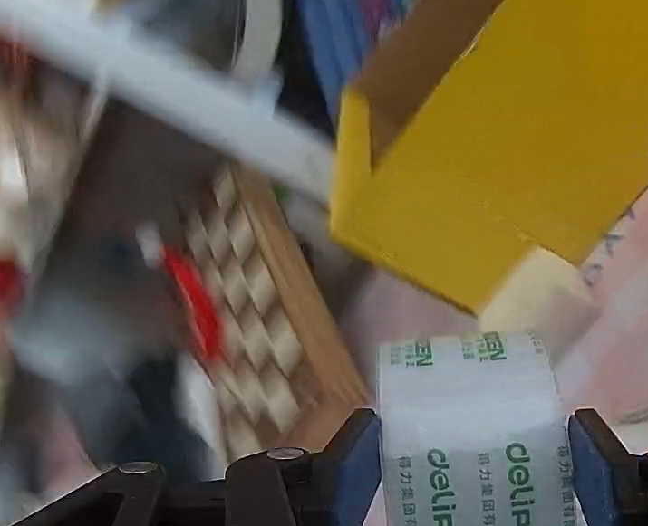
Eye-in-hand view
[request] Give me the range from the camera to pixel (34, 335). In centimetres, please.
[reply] About 79.4 centimetres
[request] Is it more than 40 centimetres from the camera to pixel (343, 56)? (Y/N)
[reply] Y
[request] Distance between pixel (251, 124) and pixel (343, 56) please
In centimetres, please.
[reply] About 12.1 centimetres
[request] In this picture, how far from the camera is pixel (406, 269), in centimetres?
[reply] About 33.5 centimetres
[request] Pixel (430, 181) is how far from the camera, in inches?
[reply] About 12.2 inches
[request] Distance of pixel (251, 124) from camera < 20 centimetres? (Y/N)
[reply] N
